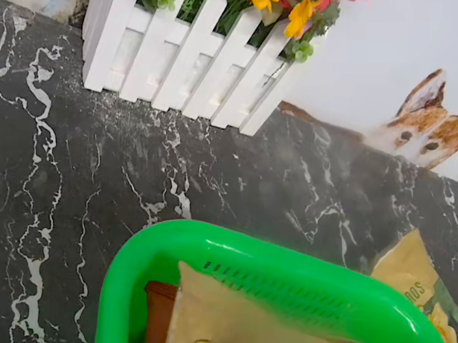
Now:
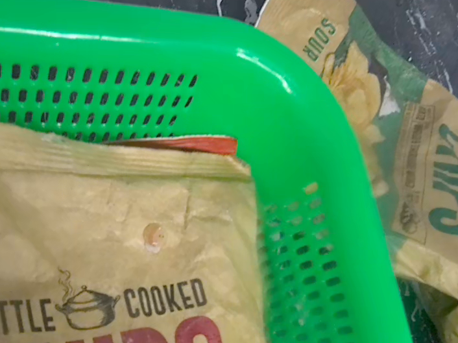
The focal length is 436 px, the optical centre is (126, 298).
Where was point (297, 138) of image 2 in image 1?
out of view
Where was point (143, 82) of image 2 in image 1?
[318, 300]
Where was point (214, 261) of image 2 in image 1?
out of view
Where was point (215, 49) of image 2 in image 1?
[371, 295]
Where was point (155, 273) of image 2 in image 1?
out of view
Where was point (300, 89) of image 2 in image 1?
[420, 330]
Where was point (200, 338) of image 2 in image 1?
out of view
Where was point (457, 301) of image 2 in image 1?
out of view
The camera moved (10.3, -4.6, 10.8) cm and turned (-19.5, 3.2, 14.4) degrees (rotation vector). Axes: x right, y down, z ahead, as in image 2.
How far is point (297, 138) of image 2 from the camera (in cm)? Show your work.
In image 1: out of view, so can't triangulate
Depth by eye ≈ 21.1 cm
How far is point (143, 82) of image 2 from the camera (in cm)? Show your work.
In image 1: (318, 300)
Lens distortion: small, but non-square pixels can throw off triangulation
Depth by eye ≈ 19.3 cm
